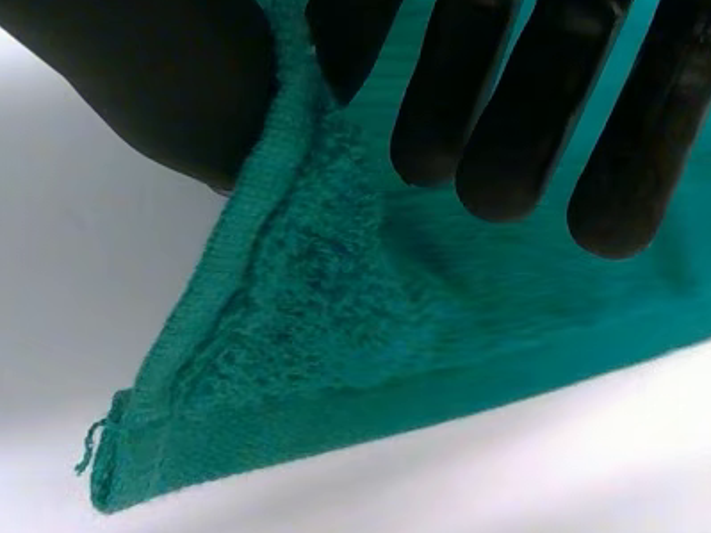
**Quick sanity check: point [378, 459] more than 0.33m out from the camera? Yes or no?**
No

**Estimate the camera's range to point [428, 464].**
About 0.207m

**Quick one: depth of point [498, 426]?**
About 0.211m

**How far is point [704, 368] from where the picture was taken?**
About 0.235m

